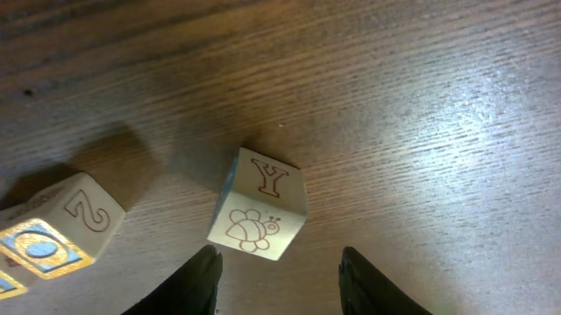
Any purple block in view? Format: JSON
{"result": false}
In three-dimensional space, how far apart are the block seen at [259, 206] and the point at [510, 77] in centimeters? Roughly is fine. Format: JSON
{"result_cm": 11}
